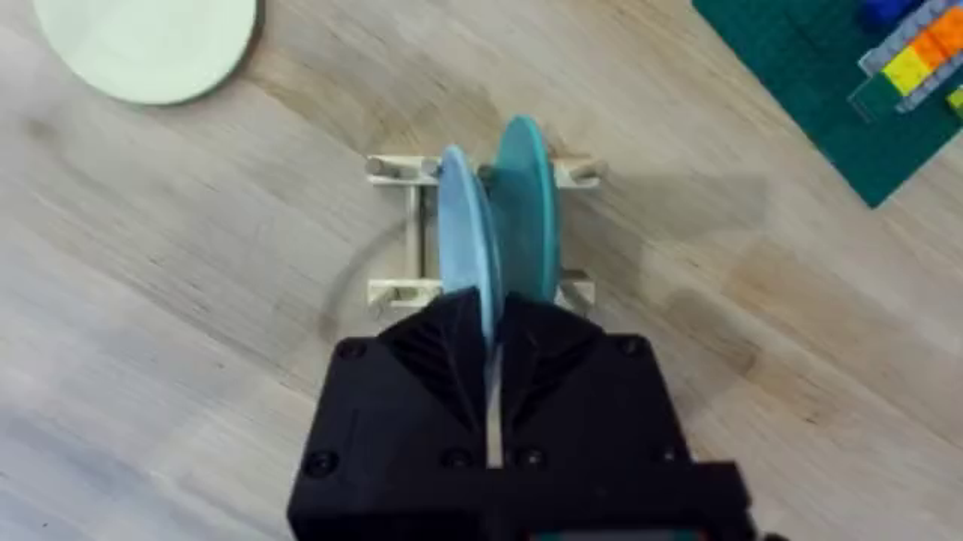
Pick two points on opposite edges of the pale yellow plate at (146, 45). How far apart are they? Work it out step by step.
Real span ≈ 10.1 cm
Edges: (54, 52), (249, 52)
Span in pixels = 249 - 54 = 195 px
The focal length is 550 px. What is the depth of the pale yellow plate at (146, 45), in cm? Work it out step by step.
Depth = focal length * real span / span in pixels = 550 * 10.1 / 195 = 28.5 cm
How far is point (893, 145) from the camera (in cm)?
31.6
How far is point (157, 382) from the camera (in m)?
0.32
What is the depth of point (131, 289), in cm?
31.4
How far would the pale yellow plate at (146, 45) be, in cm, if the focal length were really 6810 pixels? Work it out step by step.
Depth = focal length * real span / span in pixels = 6810 * 10.1 / 195 = 352.7 cm
